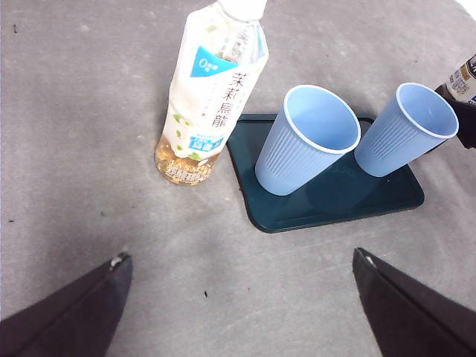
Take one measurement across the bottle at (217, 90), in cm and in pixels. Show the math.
Physical size ≈ 6.0 cm
Opposite edges: (172, 80), (247, 98)
Apparent size = sqrt((247 - 172)^2 + (98 - 80)^2) = 77 px
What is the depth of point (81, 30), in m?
0.429
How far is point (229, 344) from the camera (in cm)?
29.8
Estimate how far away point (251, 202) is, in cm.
37.1
